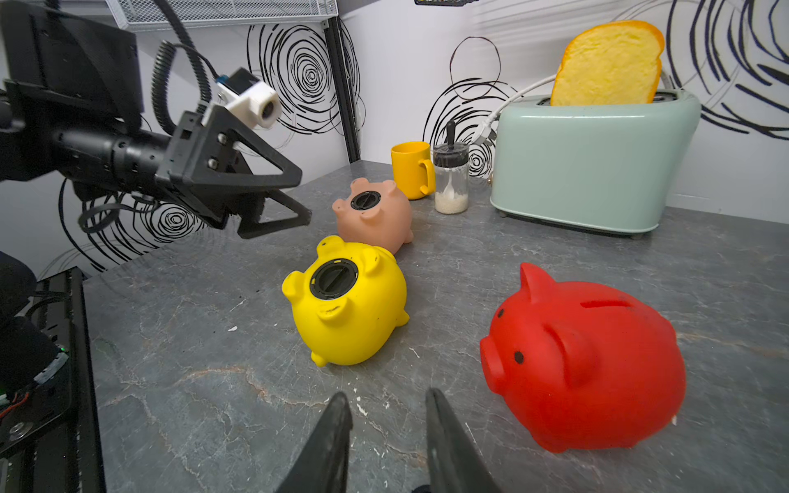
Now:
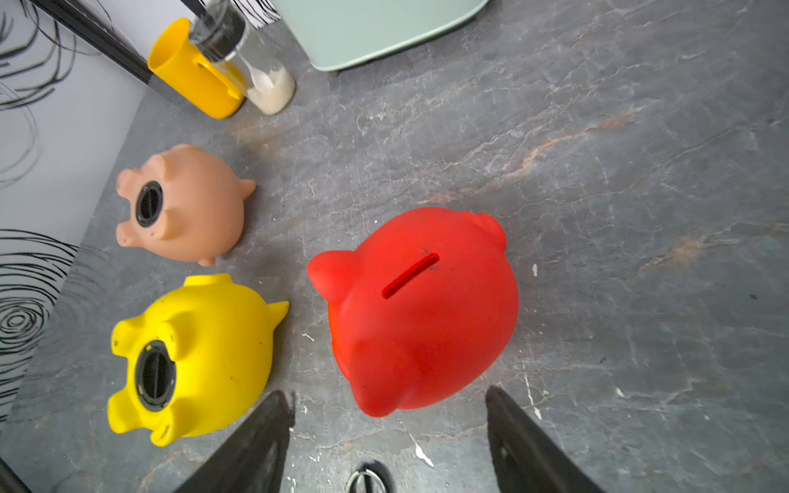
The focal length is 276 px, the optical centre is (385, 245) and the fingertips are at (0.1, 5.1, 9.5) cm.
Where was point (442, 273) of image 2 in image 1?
[635, 316]
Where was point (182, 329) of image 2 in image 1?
[379, 259]
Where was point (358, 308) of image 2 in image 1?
[551, 305]
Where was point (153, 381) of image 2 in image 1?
[325, 281]
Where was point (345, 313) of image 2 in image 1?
[536, 304]
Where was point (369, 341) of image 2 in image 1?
[560, 327]
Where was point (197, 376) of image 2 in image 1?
[366, 295]
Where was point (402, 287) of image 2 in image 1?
[600, 307]
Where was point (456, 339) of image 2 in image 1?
[630, 378]
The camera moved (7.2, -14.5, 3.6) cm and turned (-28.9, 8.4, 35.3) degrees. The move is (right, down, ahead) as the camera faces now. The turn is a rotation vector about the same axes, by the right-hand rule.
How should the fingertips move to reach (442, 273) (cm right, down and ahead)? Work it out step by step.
Same point in image 1: (635, 316)
Lens distortion: small
With the camera's turn undone = (635, 316) rotated by (28.9, -8.4, -35.3) degrees = (550, 32)
Parallax in y = 32 - 273 = -241 px
Pixels from centre = 32 - 245 = -213 px
Depth = (focal length × move down - pixels from centre × move ahead) / parallax = (276 × (-14.5) - (-213) × 3.6) / (-241) = (-4002 - (-766.8)) / (-241) = -3235.2 / (-241) = 13.4 cm
Right of the camera ≈ 2.8 cm
Down from the camera ≈ 1.2 cm
From the fingertips = (right, down, depth) - fingertips = (2.8, 1.2, 13.4) - (0.1, 5.1, 9.5) = (2.7, -3.9, 3.9) cm
Would the fingertips close on that exact spot? no
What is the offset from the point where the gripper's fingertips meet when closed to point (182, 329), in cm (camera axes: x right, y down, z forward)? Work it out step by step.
Same point in image 1: (379, 259)
Lens distortion: small
With the camera's turn undone = (379, 259) rotated by (28.9, -8.4, -35.3) degrees = (302, 134)
Parallax in y = 134 - 329 = -195 px
Pixels from centre = 134 - 245 = -111 px
Depth = (focal length × move down - pixels from centre × move ahead) / parallax = (276 × (-14.5) - (-111) × 3.6) / (-195) = (-4002 - (-399.6)) / (-195) = -3602.4 / (-195) = 18.5 cm
Right of the camera ≈ -13.6 cm
Down from the camera ≈ 5.2 cm
From the fingertips = (right, down, depth) - fingertips = (-13.6, 5.2, 18.5) - (0.1, 5.1, 9.5) = (-13.7, 0.1, 9.0) cm
Would the fingertips close on that exact spot? no
